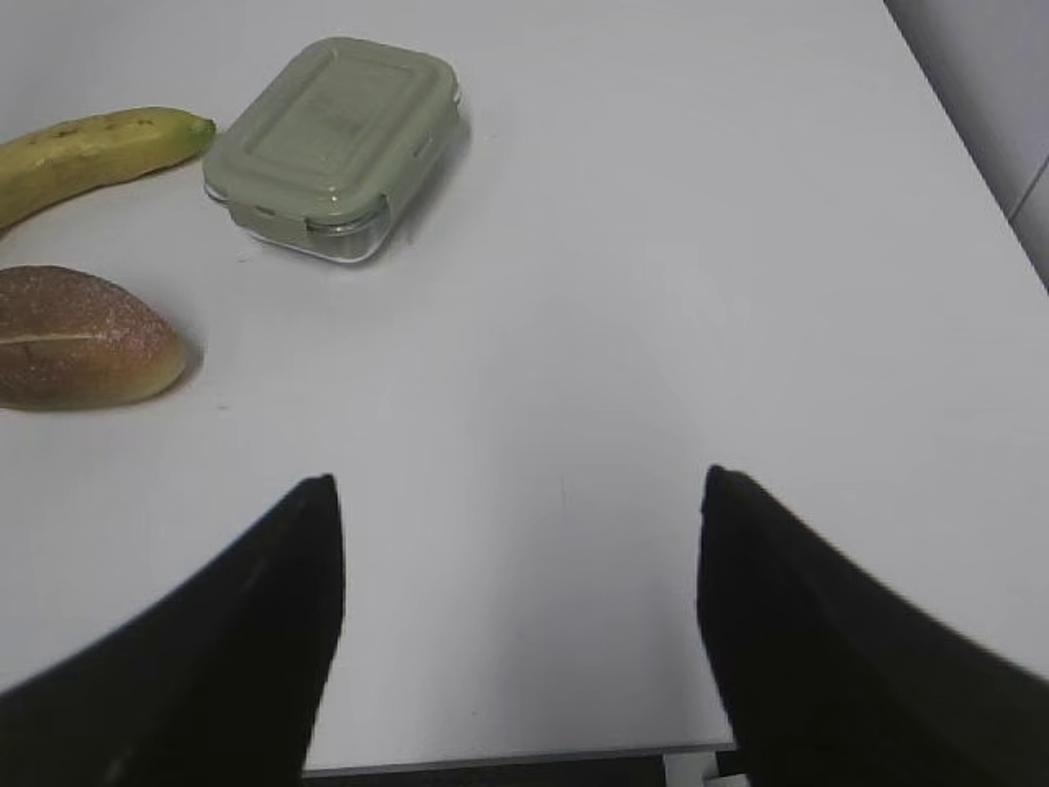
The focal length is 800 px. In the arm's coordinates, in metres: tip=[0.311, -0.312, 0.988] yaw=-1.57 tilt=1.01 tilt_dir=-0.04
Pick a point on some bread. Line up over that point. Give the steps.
Bread: pixel (82, 336)
Spot straight below the gripper: (477, 753)
Error right in the picture ≈ -0.179 m
Error up in the picture ≈ 0.167 m
Picture right, in the arm's axes = (cos(yaw), sin(yaw)) = (cos(-1.57), sin(-1.57)) = (0.001, -1.000)
Picture up, in the arm's axes = (-sin(yaw), cos(yaw)) = (1.000, 0.001)
Move = error right × picture right + error up × picture up = -0.179 × (0.001, -1.000) + 0.167 × (1.000, 0.001) = (0.167, 0.179) m
New position = tip + move = (0.311, -0.312) + (0.167, 0.179) = (0.478, -0.133) m
Distance to move = √(0.167² + 0.179²) = 0.245 m
Lined up to begin with (within 0.02 m)? 0.245 ≥ 0.02, so no
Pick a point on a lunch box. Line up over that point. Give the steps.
Lunch box: pixel (336, 148)
Spot straight below the gripper: (477, 753)
Error right in the picture ≈ -0.079 m
Error up in the picture ≈ 0.281 m
Picture right, in the arm's axes = (cos(yaw), sin(yaw)) = (cos(-1.57), sin(-1.57)) = (0.001, -1.000)
Picture up, in the arm's axes = (-sin(yaw), cos(yaw)) = (1.000, 0.001)
Move = error right × picture right + error up × picture up = -0.079 × (0.001, -1.000) + 0.281 × (1.000, 0.001) = (0.281, 0.079) m
New position = tip + move = (0.311, -0.312) + (0.281, 0.079) = (0.592, -0.233) m
Distance to move = √(0.281² + 0.079²) = 0.292 m
Lined up to begin with (within 0.02 m)? 0.292 ≥ 0.02, so no
